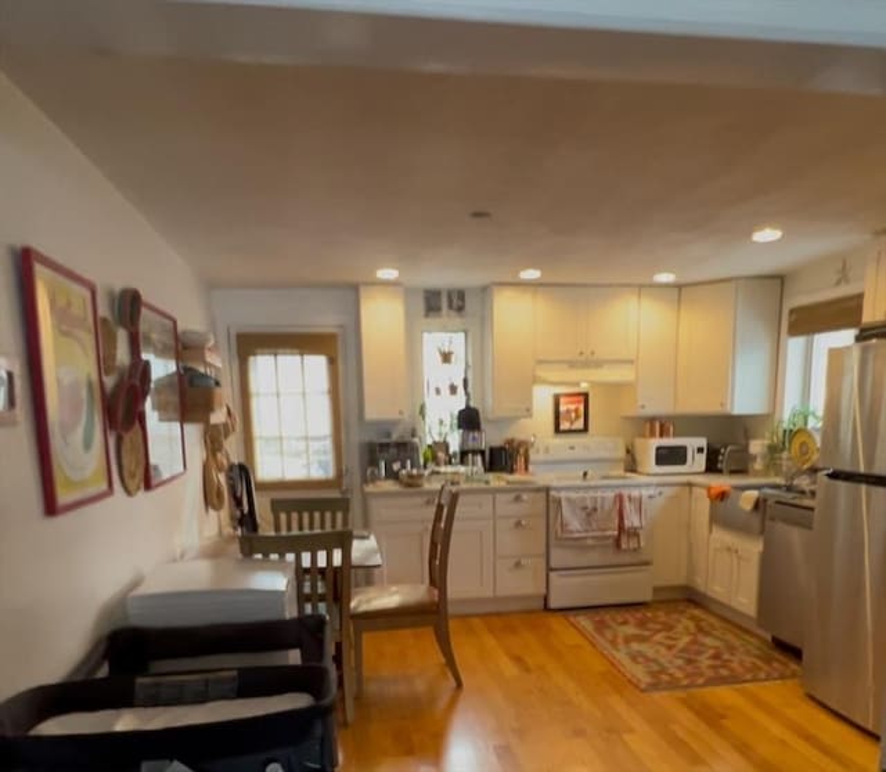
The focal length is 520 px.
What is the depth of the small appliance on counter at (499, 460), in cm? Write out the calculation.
Opposite edges: (499, 444), (499, 472)
True size ≈ 21.5 cm
Apparent size = 472 - 444 = 28 px
Depth = focal length · true size / apparent size = 520 · 21.5 / 28 = 399.3 cm
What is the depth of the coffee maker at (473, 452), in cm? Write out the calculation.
Opposite edges: (482, 430), (482, 471)
True size ≈ 31.0 cm
Apparent size = 471 - 430 = 41 px
Depth = focal length · true size / apparent size = 520 · 31.0 / 41 = 393.2 cm
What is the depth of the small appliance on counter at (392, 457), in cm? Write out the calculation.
Opposite edges: (363, 460), (421, 460)
True size ≈ 42.4 cm
Apparent size = 421 - 363 = 58 px
Depth = focal length · true size / apparent size = 520 · 42.4 / 58 = 380.1 cm
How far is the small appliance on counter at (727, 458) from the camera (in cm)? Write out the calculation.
Opposite edges: (706, 459), (749, 459)
True size ≈ 31.8 cm
Apparent size = 749 - 706 = 43 px
Depth = focal length · true size / apparent size = 520 · 31.8 / 43 = 384.6 cm
